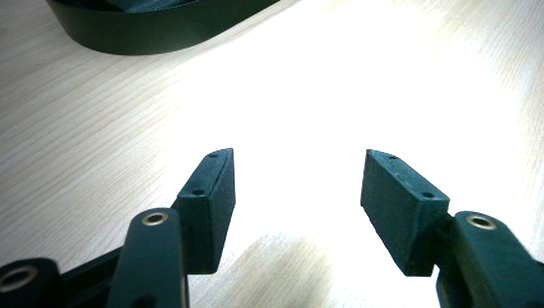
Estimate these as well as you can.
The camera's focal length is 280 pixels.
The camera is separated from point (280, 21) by 23 cm.
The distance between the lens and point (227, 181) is 9 cm.
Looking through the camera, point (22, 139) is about 15 cm away.
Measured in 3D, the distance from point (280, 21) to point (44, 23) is 19 cm.
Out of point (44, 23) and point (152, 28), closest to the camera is point (152, 28).
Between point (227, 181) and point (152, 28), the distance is 15 cm.
